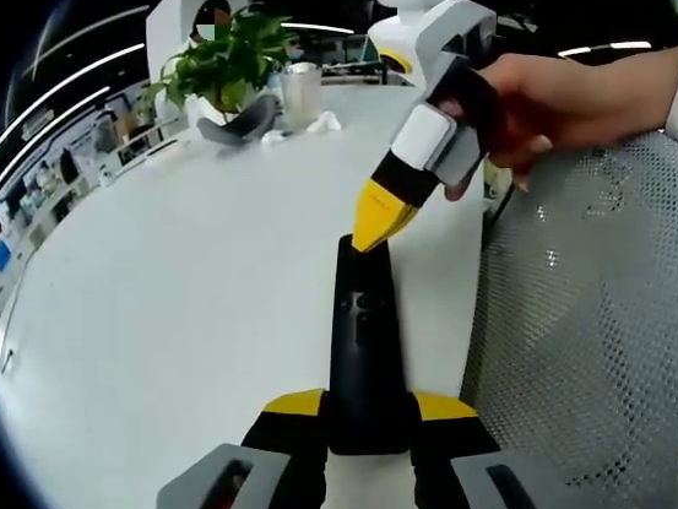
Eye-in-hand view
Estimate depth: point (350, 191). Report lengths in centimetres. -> 27.1 cm.
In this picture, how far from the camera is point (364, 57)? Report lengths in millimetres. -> 1222 mm.
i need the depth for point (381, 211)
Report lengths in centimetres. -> 13.7 cm.
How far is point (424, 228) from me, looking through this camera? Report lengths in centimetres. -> 21.5 cm.
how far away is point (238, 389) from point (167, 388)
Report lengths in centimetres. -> 5.8 cm.
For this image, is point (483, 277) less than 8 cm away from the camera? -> No.
